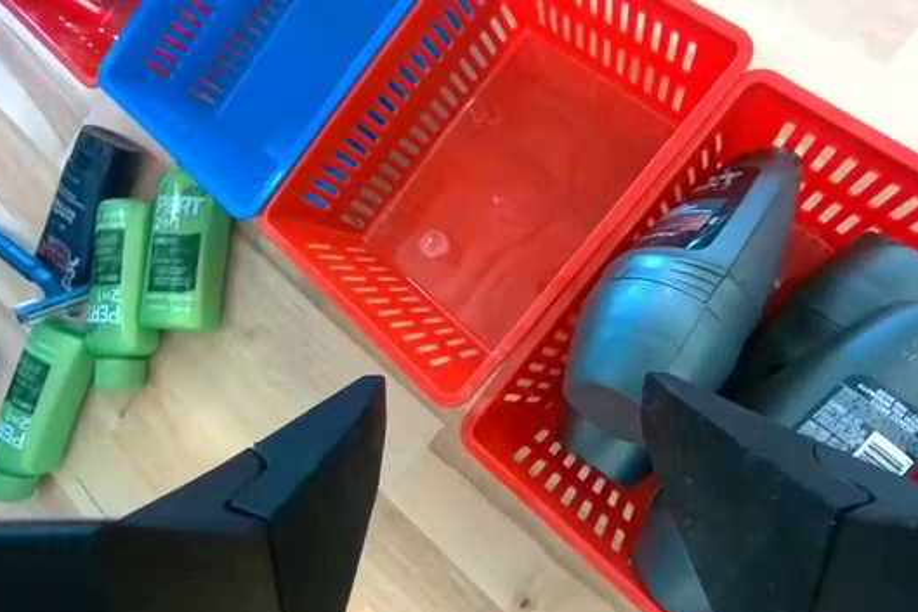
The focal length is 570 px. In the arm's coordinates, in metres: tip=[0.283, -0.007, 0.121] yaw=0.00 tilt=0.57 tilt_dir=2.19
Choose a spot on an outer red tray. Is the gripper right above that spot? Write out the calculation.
Outer red tray: pixel (892, 191)
Spot straight below the gripper: (571, 395)
Error right in the picture: about 0.091 m
Error up in the picture: about 0.061 m
Picture right, in the arm's axes = (cos(yaw), sin(yaw)) = (cos(0.00), sin(0.00)) = (1.000, 0.000)
Picture up, in the arm's axes = (-sin(yaw), cos(yaw)) = (0.000, 1.000)
Move = error right * picture right + error up * picture up = 0.091 * (1.000, 0.000) + 0.061 * (0.000, 1.000) = (0.091, 0.061) m
New position = tip + move = (0.283, -0.007) + (0.091, 0.061) = (0.374, 0.054) m
Distance to move = sqrt(0.091^2 + 0.061^2) = 0.110 m
Lined up (within 0.02 m)? 0.110 >= 0.02, so no
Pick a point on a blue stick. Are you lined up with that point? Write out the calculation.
Blue stick: pixel (7, 243)
Spot straight below the gripper: (571, 395)
Error right in the picture: about -0.339 m
Error up in the picture: about 0.077 m
Picture right, in the arm's axes = (cos(yaw), sin(yaw)) = (cos(0.00), sin(0.00)) = (1.000, 0.000)
Picture up, in the arm's axes = (-sin(yaw), cos(yaw)) = (0.000, 1.000)
Move = error right * picture right + error up * picture up = -0.339 * (1.000, 0.000) + 0.077 * (0.000, 1.000) = (-0.339, 0.077) m
New position = tip + move = (0.283, -0.007) + (-0.339, 0.077) = (-0.056, 0.070) m
Distance to move = sqrt((-0.339)^2 + 0.077^2) = 0.348 m
Lined up (within 0.02 m)? 0.348 >= 0.02, so no
